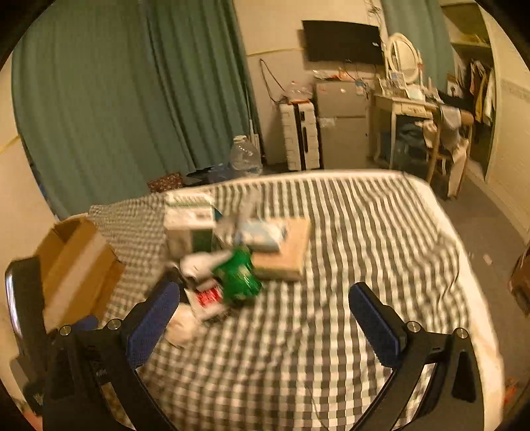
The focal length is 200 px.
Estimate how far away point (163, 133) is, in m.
1.727
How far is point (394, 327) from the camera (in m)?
0.062
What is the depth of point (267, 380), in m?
0.184
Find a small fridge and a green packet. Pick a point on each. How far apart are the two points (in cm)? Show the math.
Small fridge: at (341, 102), depth ~ 129.8 cm
Green packet: at (240, 283), depth ~ 25.9 cm
Difference across the image ~ 117.5 cm
Depth difference = 129.8 - 25.9 = 103.9 cm
Distance = sqrt(difference across the image**2 + depth difference**2) = sqrt(117.5**2 + 103.9**2) = 156.8 cm
